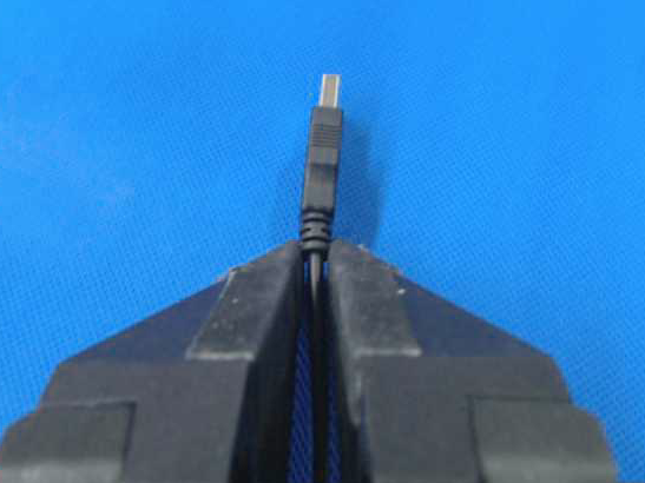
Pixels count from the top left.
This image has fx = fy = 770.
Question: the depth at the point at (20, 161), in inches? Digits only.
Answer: 7.1

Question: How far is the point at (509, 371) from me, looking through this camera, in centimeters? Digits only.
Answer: 8.9

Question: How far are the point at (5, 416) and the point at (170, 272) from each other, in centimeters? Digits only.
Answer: 4.4

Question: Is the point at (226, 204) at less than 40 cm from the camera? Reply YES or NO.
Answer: YES

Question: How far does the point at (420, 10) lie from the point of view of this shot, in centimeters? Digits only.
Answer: 20.5

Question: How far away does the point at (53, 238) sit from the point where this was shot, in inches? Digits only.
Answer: 6.7

